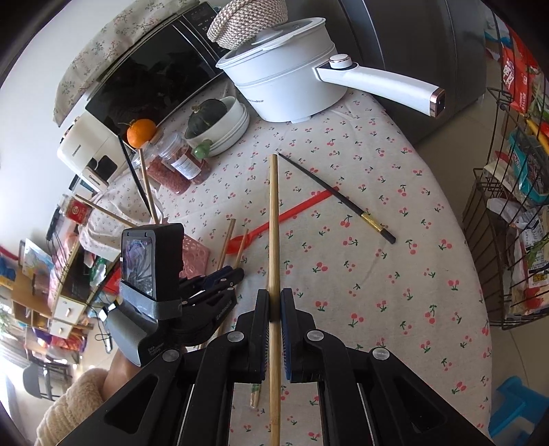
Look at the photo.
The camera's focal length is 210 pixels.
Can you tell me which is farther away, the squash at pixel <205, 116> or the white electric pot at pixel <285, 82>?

squash

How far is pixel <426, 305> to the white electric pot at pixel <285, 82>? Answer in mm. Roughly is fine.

374

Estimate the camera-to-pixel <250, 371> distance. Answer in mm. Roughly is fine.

63

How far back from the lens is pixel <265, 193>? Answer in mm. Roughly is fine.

332

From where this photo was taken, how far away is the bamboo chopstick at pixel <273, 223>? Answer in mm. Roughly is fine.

143

